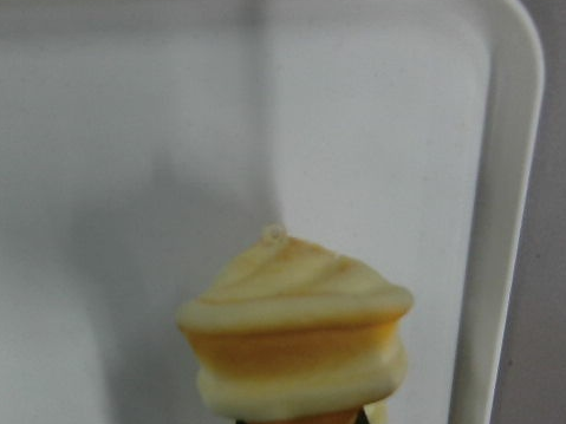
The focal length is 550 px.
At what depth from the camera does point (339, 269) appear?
14.4 cm

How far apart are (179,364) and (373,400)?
92mm

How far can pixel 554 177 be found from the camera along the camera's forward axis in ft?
0.614

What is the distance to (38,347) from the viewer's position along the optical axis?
0.632 feet

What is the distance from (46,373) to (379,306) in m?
0.134

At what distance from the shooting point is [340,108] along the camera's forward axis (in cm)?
17.1

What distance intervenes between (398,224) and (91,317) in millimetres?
111

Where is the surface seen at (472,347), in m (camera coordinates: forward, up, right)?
(0.207, -0.051, 0.071)

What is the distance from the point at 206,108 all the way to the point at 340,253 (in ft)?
0.219

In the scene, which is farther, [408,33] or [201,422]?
[201,422]

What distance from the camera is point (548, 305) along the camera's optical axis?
20.6 centimetres

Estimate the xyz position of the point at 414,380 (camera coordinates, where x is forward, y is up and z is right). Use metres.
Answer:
(0.212, -0.065, 0.051)

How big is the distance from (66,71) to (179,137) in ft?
0.122

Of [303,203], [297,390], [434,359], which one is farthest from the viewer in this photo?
[434,359]

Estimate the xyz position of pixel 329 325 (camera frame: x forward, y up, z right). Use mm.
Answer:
(128, -27, 11)

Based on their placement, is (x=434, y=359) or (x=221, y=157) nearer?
(x=221, y=157)

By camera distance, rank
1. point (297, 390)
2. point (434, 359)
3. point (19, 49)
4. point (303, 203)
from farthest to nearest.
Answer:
point (434, 359), point (303, 203), point (19, 49), point (297, 390)

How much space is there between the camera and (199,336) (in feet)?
0.426

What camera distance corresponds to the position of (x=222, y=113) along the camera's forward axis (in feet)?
0.553

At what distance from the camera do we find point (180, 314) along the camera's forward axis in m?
0.135

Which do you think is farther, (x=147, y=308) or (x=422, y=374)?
(x=422, y=374)

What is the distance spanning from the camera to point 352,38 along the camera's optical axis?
0.537 ft
